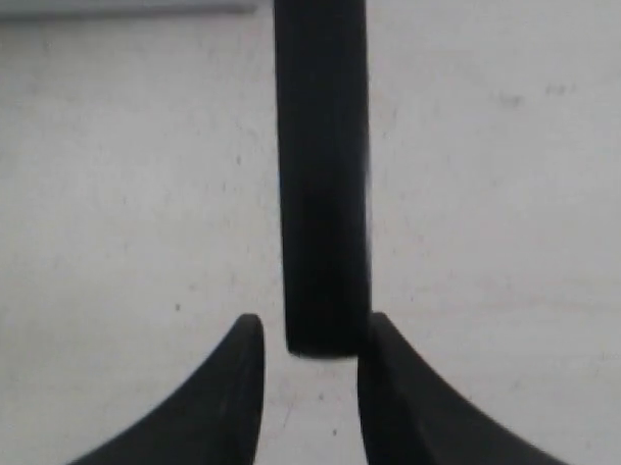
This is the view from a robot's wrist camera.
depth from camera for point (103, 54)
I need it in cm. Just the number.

17.0

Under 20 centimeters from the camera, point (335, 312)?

Yes

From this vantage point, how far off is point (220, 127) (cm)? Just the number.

16.8

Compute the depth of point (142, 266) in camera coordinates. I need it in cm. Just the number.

17.0

